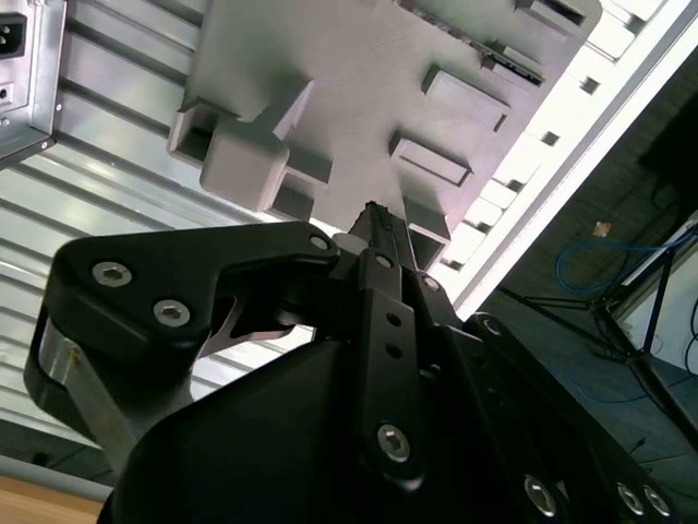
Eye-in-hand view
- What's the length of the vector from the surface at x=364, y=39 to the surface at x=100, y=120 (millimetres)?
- I'd say 195 mm.
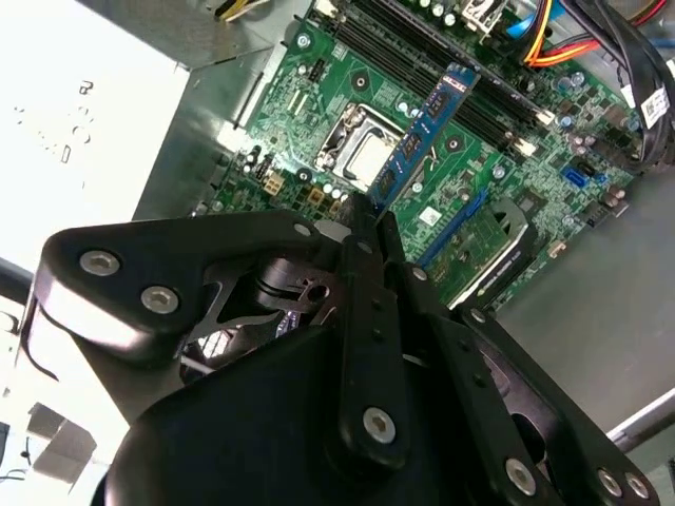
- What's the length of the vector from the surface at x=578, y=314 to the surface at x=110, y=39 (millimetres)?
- I'd say 294 mm.
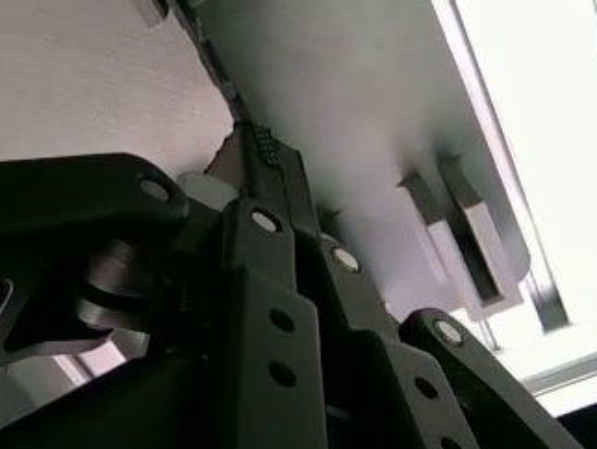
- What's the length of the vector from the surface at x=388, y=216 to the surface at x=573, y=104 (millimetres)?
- I'd say 57 mm.
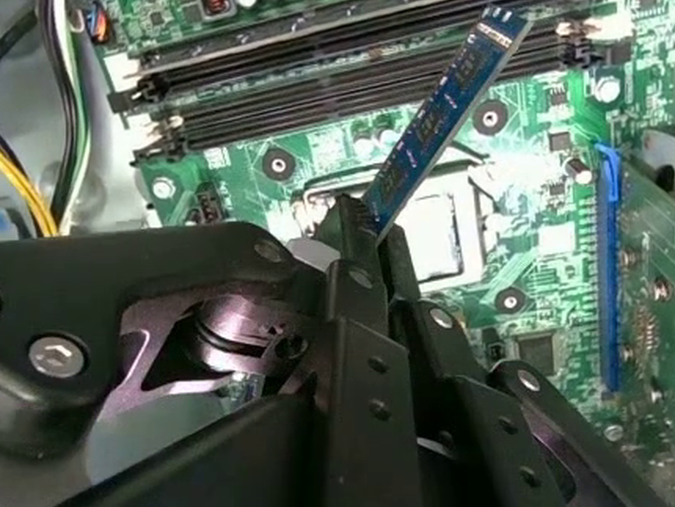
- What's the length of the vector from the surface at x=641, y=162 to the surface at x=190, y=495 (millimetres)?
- I'd say 184 mm.
